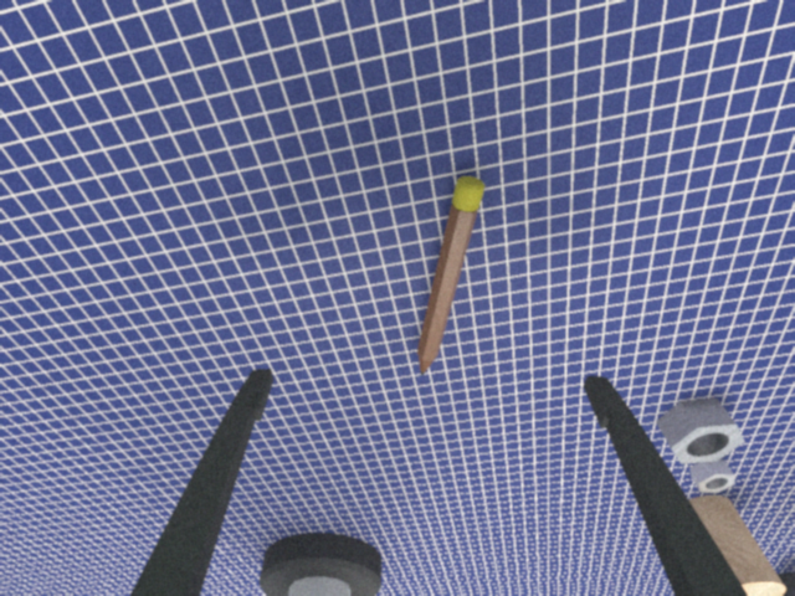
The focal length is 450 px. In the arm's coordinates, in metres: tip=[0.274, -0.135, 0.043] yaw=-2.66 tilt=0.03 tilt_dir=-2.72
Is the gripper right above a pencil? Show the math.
Pencil: pixel (449, 267)
Spot straight below the gripper: (419, 284)
Error right in the picture ≈ 0.010 m
Error up in the picture ≈ 0.015 m
Picture right, in the arm's axes = (cos(yaw), sin(yaw)) = (cos(-2.66), sin(-2.66)) = (-0.886, -0.463)
Picture up, in the arm's axes = (-sin(yaw), cos(yaw)) = (0.463, -0.886)
Move = error right · picture right + error up · picture up = 0.010 · (-0.886, -0.463) + 0.015 · (0.463, -0.886) = (-0.002, -0.018) m
Target = tip + move = (0.274, -0.135) + (-0.002, -0.018) = (0.272, -0.153) m
Length of the move = √((-0.002)² + (-0.018)²) = 0.018 m
Lined up (within 0.02 m)? 0.018 < 0.02, so yes
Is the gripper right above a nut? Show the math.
Nut: pixel (696, 424)
Spot straight below the gripper: (419, 284)
Error right in the picture ≈ 0.141 m
Error up in the picture ≈ -0.075 m
Picture right, in the arm's axes = (cos(yaw), sin(yaw)) = (cos(-2.66), sin(-2.66)) = (-0.886, -0.463)
Picture up, in the arm's axes = (-sin(yaw), cos(yaw)) = (0.463, -0.886)
Move = error right · picture right + error up · picture up = 0.141 · (-0.886, -0.463) + (-0.075) · (0.463, -0.886) = (-0.160, 0.001) m
Target = tip + move = (0.274, -0.135) + (-0.160, 0.001) = (0.114, -0.134) m
Length of the move = √((-0.160)² + 0.001²) = 0.160 m
Lined up (within 0.02 m)? 0.160 ≥ 0.02, so no
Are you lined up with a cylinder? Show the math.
Cylinder: pixel (738, 545)
Spot straight below the gripper: (419, 284)
Error right in the picture ≈ 0.199 m
Error up in the picture ≈ -0.170 m
Picture right, in the arm's axes = (cos(yaw), sin(yaw)) = (cos(-2.66), sin(-2.66)) = (-0.886, -0.463)
Picture up, in the arm's axes = (-sin(yaw), cos(yaw)) = (0.463, -0.886)
Move = error right · picture right + error up · picture up = 0.199 · (-0.886, -0.463) + (-0.170) · (0.463, -0.886) = (-0.255, 0.058) m
Target = tip + move = (0.274, -0.135) + (-0.255, 0.058) = (0.019, -0.077) m
Length of the move = √((-0.255)² + 0.058²) = 0.262 m
Lined up (within 0.02 m)? 0.262 ≥ 0.02, so no
